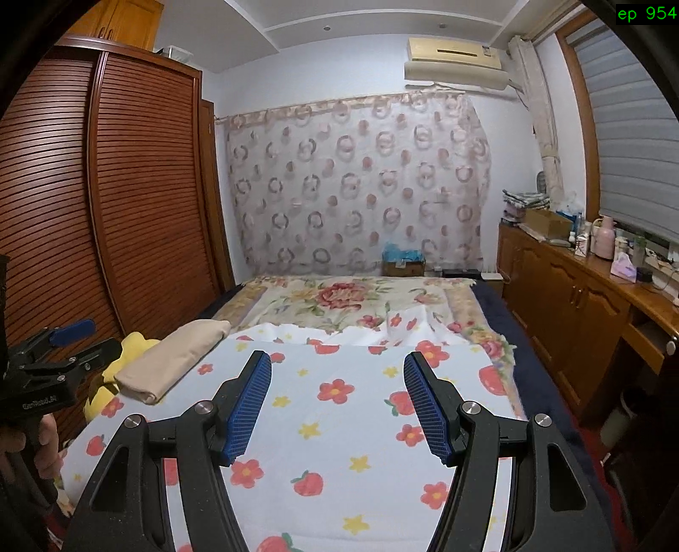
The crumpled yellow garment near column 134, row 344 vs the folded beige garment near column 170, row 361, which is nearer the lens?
the folded beige garment
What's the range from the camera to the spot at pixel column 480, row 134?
162.4 cm
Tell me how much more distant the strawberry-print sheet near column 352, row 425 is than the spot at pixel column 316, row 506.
10.9 cm
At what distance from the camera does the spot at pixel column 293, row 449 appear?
27.7 cm
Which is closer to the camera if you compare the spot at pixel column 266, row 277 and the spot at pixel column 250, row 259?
the spot at pixel column 266, row 277
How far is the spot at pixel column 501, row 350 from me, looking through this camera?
78.3 cm
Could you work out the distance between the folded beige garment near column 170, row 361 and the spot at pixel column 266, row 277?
121.1 cm
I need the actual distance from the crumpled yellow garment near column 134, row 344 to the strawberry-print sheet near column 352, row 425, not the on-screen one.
64.6 cm
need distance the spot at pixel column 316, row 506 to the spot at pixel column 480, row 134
235.1 cm
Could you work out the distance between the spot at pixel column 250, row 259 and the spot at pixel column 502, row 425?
246.2 cm
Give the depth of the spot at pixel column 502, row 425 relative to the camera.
6.8 cm
